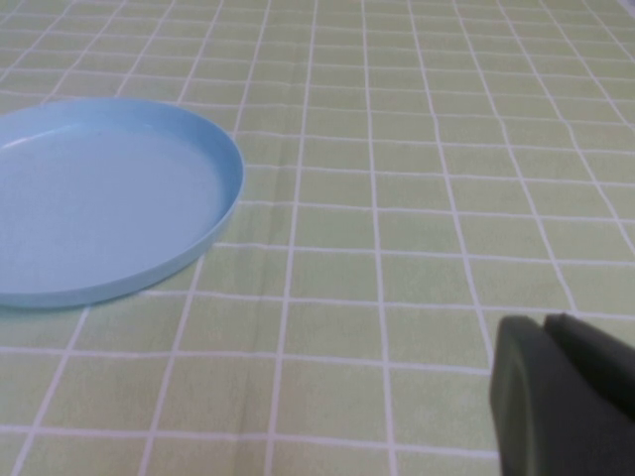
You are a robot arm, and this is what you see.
What's the range from the camera to the blue plate at pixel (x=99, y=198)?
Approximately 37.1 centimetres.

What's the range from the camera to the point at (x=429, y=315)?
Approximately 31.4 centimetres.

What's the range from the camera to the point at (x=15, y=379)?
Approximately 27.4 centimetres.

What's the range from the camera to the point at (x=68, y=441)?
Approximately 25.2 centimetres.

What's the range from the camera to the point at (x=242, y=456)?
Approximately 25.0 centimetres.

What's the range from the camera to the point at (x=539, y=356)?
Approximately 9.7 centimetres.

how far is the blue plate at pixel (x=99, y=198) from the point at (x=429, y=315) in real life
Approximately 21.0 centimetres.

camera to the point at (x=160, y=124) distance pls
Approximately 42.6 centimetres.

